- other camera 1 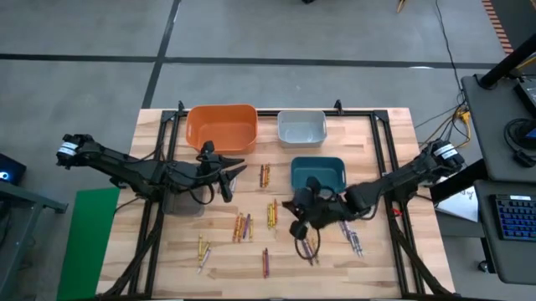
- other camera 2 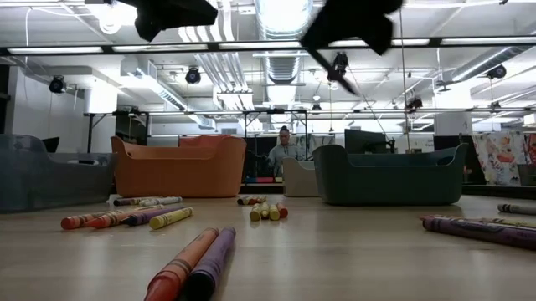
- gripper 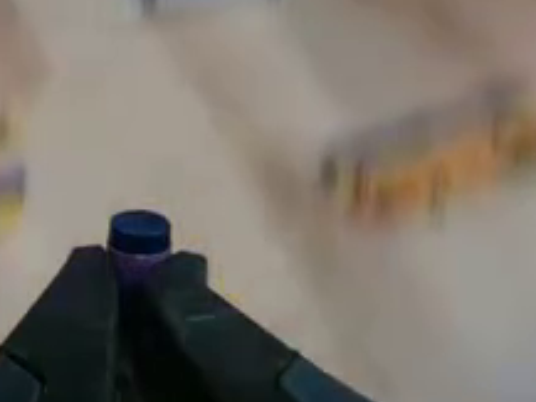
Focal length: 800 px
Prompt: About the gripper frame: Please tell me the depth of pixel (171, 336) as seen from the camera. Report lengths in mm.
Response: 83 millimeters

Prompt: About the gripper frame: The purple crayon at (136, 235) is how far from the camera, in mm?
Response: 103 millimeters

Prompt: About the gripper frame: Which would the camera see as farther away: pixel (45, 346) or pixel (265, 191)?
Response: pixel (265, 191)

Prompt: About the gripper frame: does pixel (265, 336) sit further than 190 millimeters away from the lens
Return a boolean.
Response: false

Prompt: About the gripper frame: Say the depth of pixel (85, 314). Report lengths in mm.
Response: 83 millimeters

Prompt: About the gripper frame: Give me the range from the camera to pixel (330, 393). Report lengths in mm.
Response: 73 millimeters

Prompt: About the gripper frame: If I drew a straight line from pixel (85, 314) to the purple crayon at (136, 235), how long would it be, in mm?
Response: 21 millimeters

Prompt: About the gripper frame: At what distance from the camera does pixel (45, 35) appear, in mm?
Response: 353 millimeters

